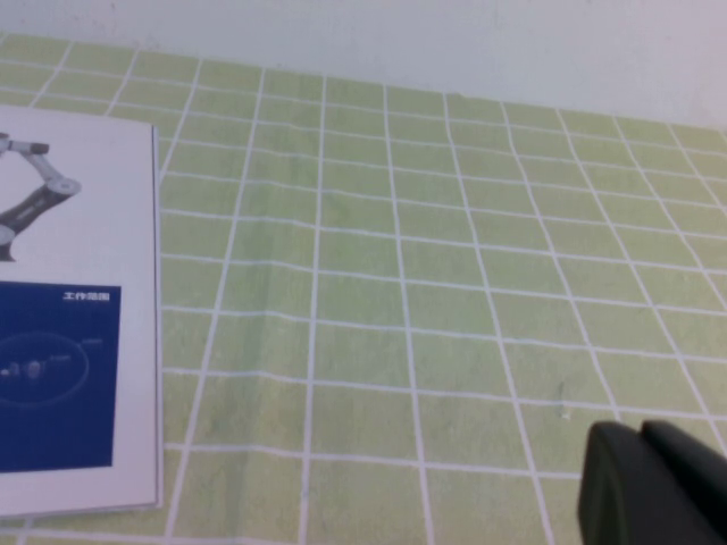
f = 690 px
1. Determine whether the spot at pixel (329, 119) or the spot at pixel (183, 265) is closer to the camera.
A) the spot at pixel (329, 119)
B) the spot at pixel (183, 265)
B) the spot at pixel (183, 265)
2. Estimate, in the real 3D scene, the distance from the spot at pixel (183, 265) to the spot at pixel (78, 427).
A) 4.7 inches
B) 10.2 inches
A) 4.7 inches
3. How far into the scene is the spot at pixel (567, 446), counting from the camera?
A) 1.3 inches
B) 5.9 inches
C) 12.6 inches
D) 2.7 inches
C) 12.6 inches
